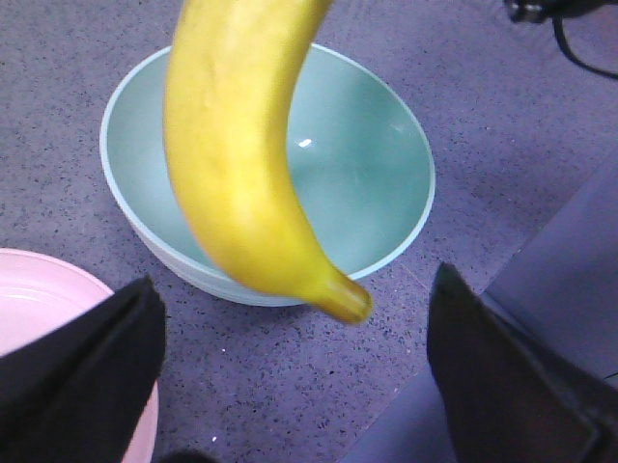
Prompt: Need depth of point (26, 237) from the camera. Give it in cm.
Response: 31.1cm.

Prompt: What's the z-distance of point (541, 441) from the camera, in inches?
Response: 2.9in.

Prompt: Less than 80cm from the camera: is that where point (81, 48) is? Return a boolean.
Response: True

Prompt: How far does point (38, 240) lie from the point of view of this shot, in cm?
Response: 31.2cm.

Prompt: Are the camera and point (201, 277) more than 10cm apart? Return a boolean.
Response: True

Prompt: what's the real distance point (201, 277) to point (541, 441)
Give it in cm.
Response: 18.1cm.

